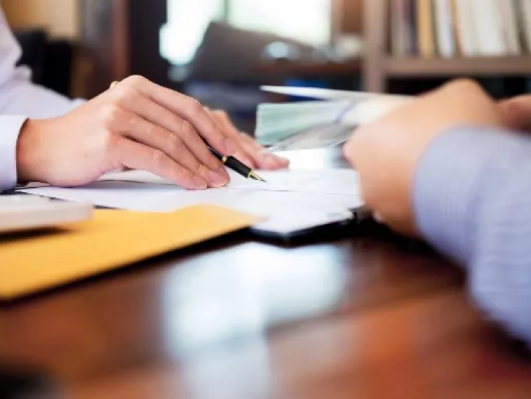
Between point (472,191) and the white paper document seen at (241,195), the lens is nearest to point (472,191).
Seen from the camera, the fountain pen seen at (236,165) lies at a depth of 95.8 centimetres.
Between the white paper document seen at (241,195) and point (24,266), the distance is 29.3 centimetres.
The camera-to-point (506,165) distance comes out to 59.1 centimetres.
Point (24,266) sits 61.6 centimetres from the camera.
